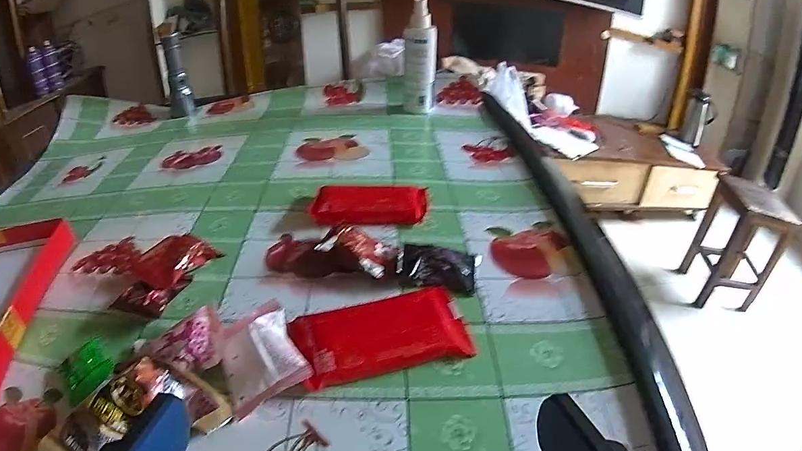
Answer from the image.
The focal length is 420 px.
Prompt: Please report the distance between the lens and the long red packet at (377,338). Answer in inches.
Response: Around 10.0 in.

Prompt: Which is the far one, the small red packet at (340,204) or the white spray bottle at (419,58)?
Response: It's the white spray bottle.

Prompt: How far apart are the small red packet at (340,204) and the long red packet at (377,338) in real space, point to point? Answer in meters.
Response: Just about 0.153 m.

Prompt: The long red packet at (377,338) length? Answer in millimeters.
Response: Roughly 106 mm.

